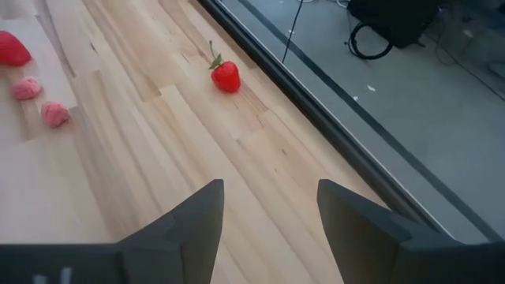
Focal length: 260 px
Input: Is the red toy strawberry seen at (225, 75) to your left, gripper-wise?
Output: yes
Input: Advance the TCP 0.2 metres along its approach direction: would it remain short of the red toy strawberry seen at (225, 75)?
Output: yes
